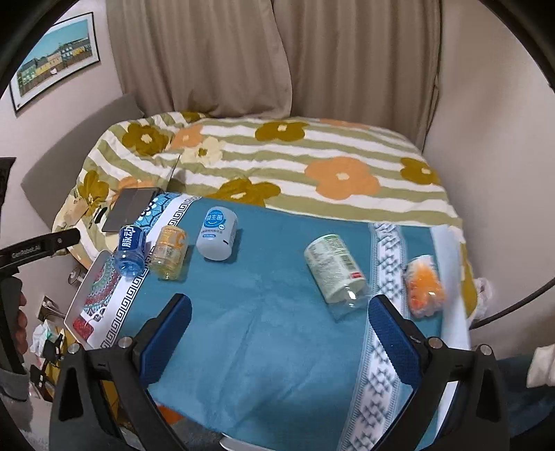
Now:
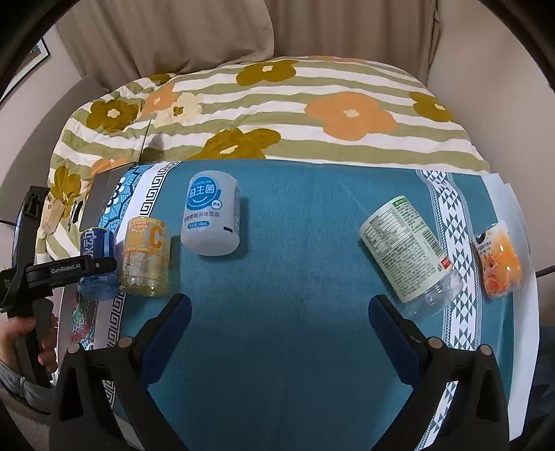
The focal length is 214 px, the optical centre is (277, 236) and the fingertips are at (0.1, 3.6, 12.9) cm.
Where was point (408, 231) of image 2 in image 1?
[330, 254]
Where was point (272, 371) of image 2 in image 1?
[235, 336]
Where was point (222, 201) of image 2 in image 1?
[225, 226]
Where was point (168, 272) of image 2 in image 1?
[181, 265]
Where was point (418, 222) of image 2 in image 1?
[339, 249]
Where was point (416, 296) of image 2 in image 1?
[332, 294]
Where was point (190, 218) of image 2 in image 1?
[205, 232]
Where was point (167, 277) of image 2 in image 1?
[180, 268]
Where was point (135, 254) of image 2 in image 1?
[164, 246]
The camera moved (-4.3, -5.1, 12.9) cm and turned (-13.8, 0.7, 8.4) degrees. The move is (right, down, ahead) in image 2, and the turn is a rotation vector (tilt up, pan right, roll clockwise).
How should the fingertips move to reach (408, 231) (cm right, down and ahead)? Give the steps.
Match in image 1: (330, 254)
Lens distortion: too large to triangulate
Depth ≈ 15.5 cm
Right of the camera ≈ 10.9 cm
Down from the camera ≈ -0.4 cm
Offset = (right, down, depth) - fingertips = (10.9, -0.4, 15.5) - (0.1, 3.6, 12.9) = (10.8, -4.0, 2.6) cm
Between the fingers? no
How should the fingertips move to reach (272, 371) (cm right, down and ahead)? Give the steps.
Match in image 1: (235, 336)
Lens distortion: too large to triangulate
Depth ≈ 17.8 cm
Right of the camera ≈ -0.5 cm
Down from the camera ≈ 13.1 cm
Offset = (right, down, depth) - fingertips = (-0.5, 13.1, 17.8) - (0.1, 3.6, 12.9) = (-0.6, 9.5, 4.9) cm
Between the fingers? no
